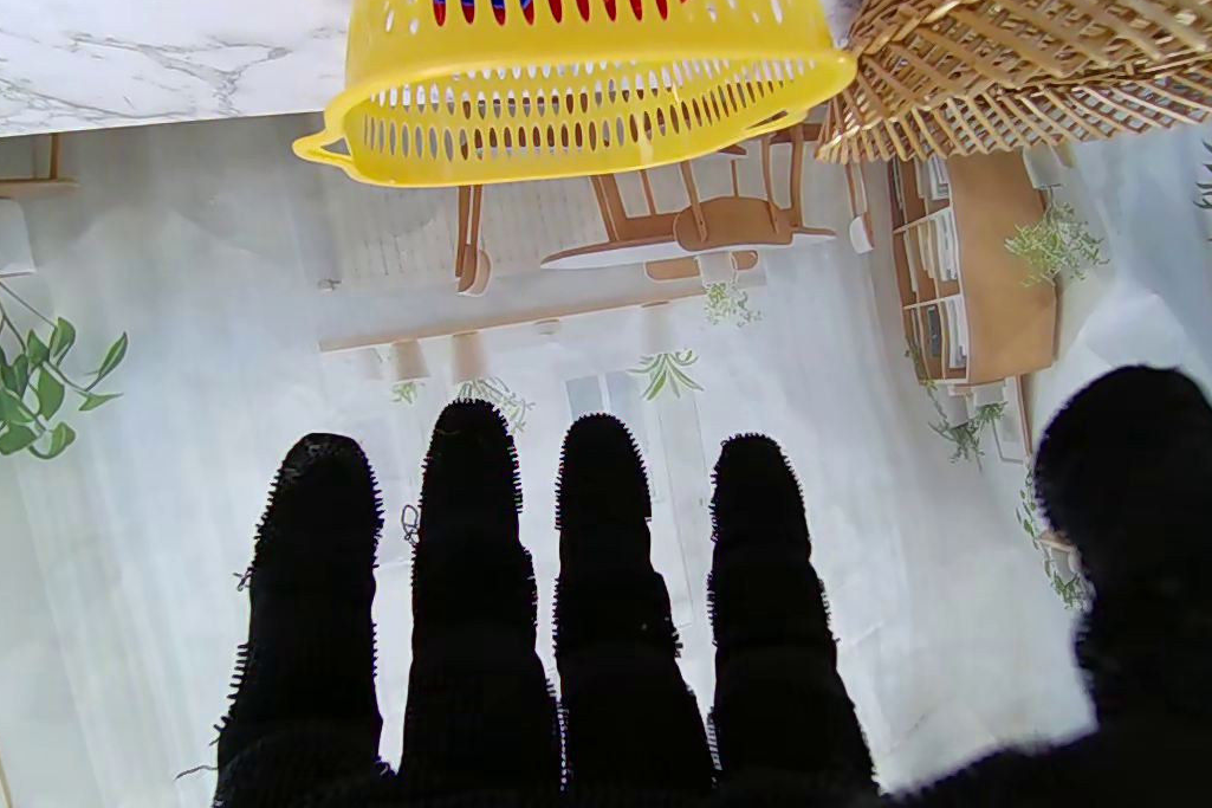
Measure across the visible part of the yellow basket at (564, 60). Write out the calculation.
Physical span ≈ 14.6 cm
Opposite edges: (347, 71), (854, 71)
Apparent span = 854 − 347 = 507 px
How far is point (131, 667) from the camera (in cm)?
56.1
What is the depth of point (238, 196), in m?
0.594
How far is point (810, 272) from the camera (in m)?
0.823
